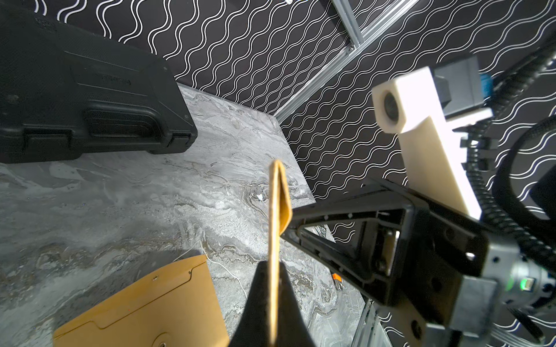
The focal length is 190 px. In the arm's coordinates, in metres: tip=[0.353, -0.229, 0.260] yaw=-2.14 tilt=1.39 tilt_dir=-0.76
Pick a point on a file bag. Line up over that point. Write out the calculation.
File bag: pixel (274, 216)
Going straight down, the gripper lands at: (113, 339)
Gap right in the image ≈ -0.022 m, ignoring height (the point only appears right of the landing spot because of the viewpoint)
Gap up in the image ≈ 0.010 m
Image right, in the arm's axes = (cos(yaw), sin(yaw)) = (cos(-2.14), sin(-2.14)) = (-0.539, -0.842)
Image up, in the arm's axes = (-sin(yaw), cos(yaw)) = (0.842, -0.539)
Move = gap right * image right + gap up * image up = -0.022 * (-0.539, -0.842) + 0.010 * (0.842, -0.539) = (0.020, 0.013) m
Goal = tip + move = (0.353, -0.229) + (0.020, 0.013) = (0.373, -0.216) m
Length of the move = sqrt(0.020^2 + 0.013^2) = 0.024 m
Lined up before the move (within 0.02 m)? 0.024 >= 0.02, so no
